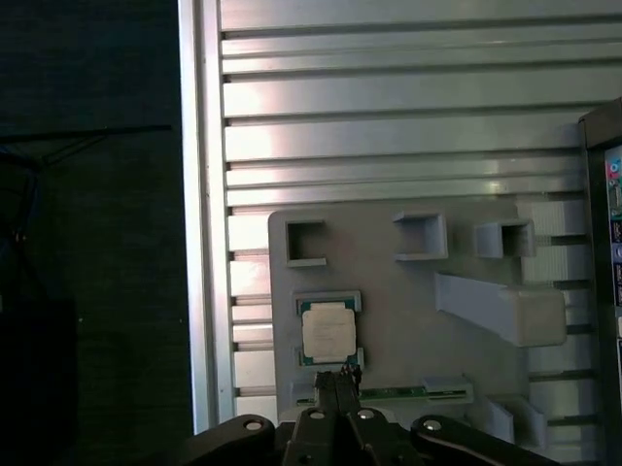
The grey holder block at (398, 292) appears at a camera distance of 331 millimetres.
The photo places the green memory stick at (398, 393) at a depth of 317 millimetres.
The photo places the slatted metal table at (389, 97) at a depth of 342 millimetres.
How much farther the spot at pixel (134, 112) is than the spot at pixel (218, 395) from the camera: 842 millimetres.
